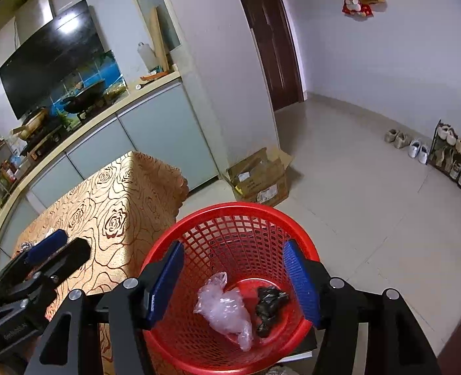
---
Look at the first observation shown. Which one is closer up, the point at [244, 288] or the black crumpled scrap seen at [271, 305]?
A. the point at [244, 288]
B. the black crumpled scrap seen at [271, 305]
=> B
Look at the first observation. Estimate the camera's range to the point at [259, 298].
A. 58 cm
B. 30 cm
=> B
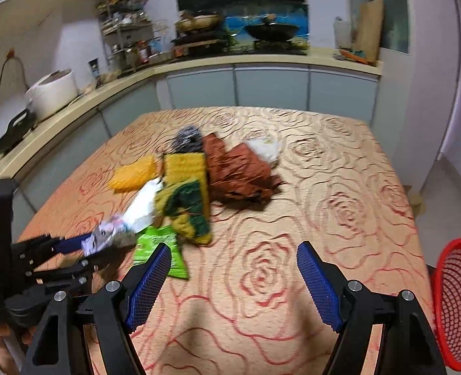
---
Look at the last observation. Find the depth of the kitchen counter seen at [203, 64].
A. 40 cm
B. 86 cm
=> B
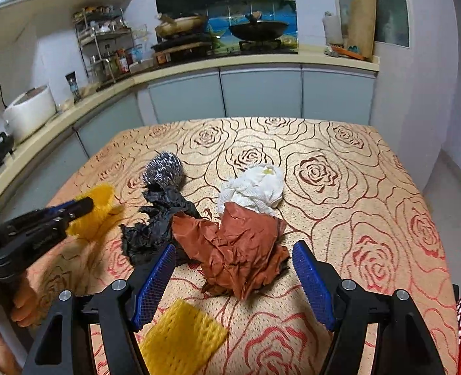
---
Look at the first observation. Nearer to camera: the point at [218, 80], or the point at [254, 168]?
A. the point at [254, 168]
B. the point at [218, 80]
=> B
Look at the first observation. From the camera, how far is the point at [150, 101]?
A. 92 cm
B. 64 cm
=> A
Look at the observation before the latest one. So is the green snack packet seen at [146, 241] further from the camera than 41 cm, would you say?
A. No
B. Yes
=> A
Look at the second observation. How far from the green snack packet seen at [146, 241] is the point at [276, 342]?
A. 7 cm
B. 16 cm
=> B
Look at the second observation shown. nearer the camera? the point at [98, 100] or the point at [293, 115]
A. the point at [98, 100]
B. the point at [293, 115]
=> B
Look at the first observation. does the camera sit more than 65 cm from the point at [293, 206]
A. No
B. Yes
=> B
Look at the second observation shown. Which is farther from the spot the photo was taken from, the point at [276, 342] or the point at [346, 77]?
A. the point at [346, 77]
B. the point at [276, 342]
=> A
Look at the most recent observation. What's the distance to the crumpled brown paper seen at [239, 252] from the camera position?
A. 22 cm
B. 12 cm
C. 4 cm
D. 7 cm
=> B
